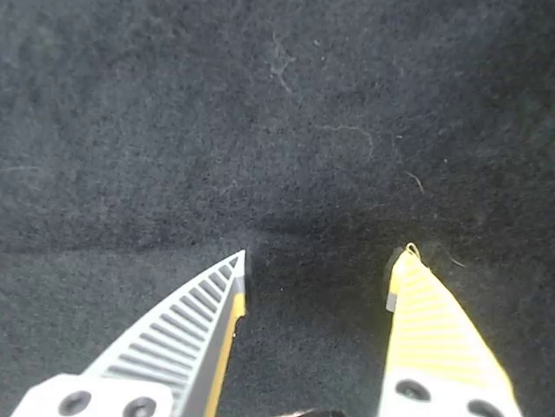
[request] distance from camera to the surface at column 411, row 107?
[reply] 11.1 centimetres
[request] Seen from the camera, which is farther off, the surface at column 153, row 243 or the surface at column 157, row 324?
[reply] The surface at column 153, row 243
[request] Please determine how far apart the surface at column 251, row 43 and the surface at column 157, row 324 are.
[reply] 7.7 centimetres
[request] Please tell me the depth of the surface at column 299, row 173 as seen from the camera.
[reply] 12.0 centimetres
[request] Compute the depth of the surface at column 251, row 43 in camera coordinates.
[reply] 10.9 centimetres
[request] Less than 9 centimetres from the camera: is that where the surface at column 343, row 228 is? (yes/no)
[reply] No
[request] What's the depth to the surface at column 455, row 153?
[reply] 11.5 centimetres
